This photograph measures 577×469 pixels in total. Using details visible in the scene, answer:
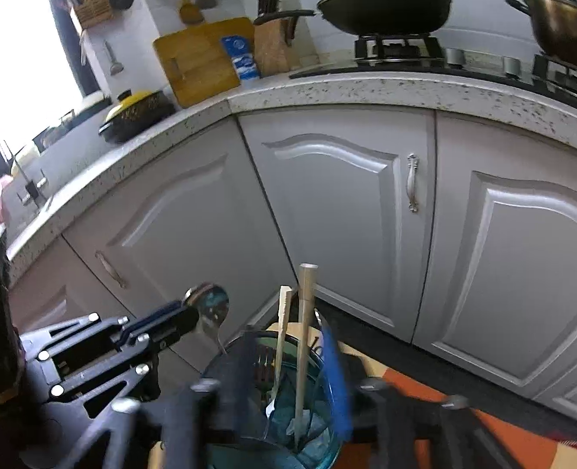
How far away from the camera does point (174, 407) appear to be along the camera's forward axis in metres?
0.06

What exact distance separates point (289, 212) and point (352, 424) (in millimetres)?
659

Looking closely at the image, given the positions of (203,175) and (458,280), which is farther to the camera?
(203,175)

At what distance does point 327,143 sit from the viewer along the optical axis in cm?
48.0

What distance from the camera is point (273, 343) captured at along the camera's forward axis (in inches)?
7.26

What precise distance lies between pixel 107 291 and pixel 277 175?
47.5 centimetres

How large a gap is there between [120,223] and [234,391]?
0.51m

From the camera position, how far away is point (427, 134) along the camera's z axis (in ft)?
1.09

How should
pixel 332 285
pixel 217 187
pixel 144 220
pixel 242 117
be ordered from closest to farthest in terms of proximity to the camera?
pixel 144 220 < pixel 242 117 < pixel 217 187 < pixel 332 285

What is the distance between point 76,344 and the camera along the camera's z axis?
115mm

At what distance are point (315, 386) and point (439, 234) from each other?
373mm

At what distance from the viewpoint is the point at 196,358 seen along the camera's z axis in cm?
69.6

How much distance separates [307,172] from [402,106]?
271mm

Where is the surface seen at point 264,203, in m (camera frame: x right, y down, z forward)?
(-0.067, -0.089, 0.748)

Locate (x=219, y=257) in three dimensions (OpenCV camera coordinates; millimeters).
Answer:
(-181, 57, 680)

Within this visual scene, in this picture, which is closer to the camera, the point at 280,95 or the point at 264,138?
the point at 280,95

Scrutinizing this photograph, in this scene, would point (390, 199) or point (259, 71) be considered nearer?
point (390, 199)

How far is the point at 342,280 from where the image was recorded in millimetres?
745

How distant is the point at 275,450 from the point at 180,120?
582 millimetres

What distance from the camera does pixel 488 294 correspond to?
40.2cm

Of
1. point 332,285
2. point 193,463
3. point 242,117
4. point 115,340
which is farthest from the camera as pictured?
point 332,285

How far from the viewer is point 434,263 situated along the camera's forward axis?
1.543 feet

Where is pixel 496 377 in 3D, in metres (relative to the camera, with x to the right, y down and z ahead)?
(0.566, 0.359, 0.472)
